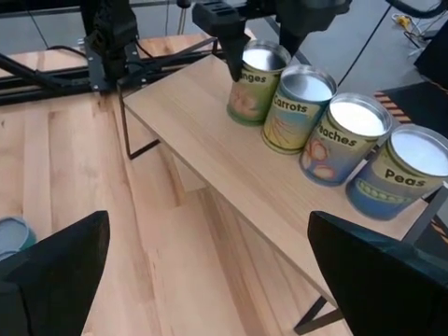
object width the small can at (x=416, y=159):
6.3 cm
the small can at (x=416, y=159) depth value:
30.3 cm
